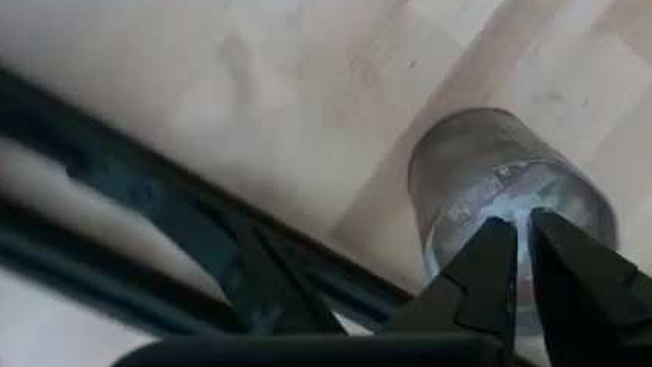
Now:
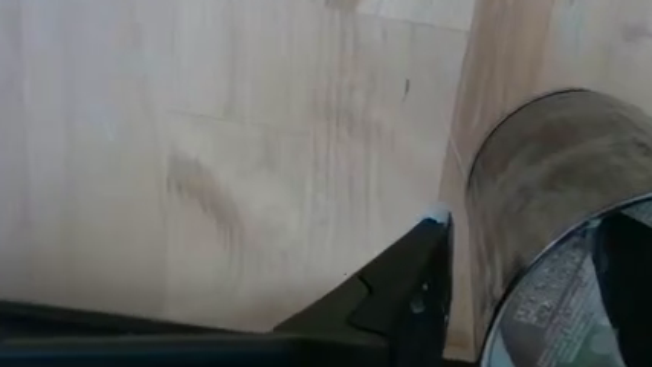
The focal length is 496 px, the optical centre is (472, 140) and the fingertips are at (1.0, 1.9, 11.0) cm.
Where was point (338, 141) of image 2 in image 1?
[352, 75]
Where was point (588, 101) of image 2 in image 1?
[513, 121]
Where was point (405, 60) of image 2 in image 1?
[420, 47]
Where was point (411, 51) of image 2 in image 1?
[426, 44]
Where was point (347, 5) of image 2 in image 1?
out of view
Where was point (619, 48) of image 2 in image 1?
[543, 101]
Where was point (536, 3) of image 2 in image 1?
[511, 53]
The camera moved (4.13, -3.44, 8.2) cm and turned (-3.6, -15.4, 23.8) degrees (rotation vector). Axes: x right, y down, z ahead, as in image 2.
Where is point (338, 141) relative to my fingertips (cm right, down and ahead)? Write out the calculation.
Match in image 1: (352, 75)
Lens distortion: small
Without the rotation = (352, 75) rotated by (3.6, 15.4, -23.8) degrees = (462, 72)
Shift in x = 462 - 338 = 124 px
Pixels from centre = 462 - 472 = -10 px
Depth = (focal length · move right - pixels from centre · move ahead) / shift = (496 · 4.13 - (-10) · 8.2) / 124 = (2048.48 - (-82)) / 124 = 2130.48 / 124 = 17.2 cm
Right of the camera = (x - centre x) · depth / focal length = (338 - 472) · 17.2 / 496 = -4.6 cm
Down from the camera = (y - centre y) · depth / focal length = (141 - 140) · 17.2 / 496 = 0.0 cm
Offset = (right, down, depth) - fingertips = (-4.6, 0.0, 17.2) - (1.0, 1.9, 11.0) = (-5.6, -1.9, 6.2) cm
Would closing now pinch that exact spot? no
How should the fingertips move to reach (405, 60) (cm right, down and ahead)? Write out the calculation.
Match in image 1: (420, 47)
Lens distortion: small
Without the rotation = (420, 47) rotated by (3.6, 15.4, -23.8) degrees = (510, 17)
Shift in x = 510 - 405 = 105 px
Pixels from centre = 510 - 472 = 38 px
Depth = (focal length · move right - pixels from centre · move ahead) / shift = (496 · 4.13 - 38 · 8.2) / 105 = (2048.48 - 311.6) / 105 = 1736.88 / 105 = 16.5 cm
Right of the camera = (x - centre x) · depth / focal length = (405 - 472) · 16.5 / 496 = -2.2 cm
Down from the camera = (y - centre y) · depth / focal length = (60 - 140) · 16.5 / 496 = -2.7 cm
Offset = (right, down, depth) - fingertips = (-2.2, -2.7, 16.5) - (1.0, 1.9, 11.0) = (-3.2, -4.6, 5.5) cm
Would closing now pinch that exact spot? no
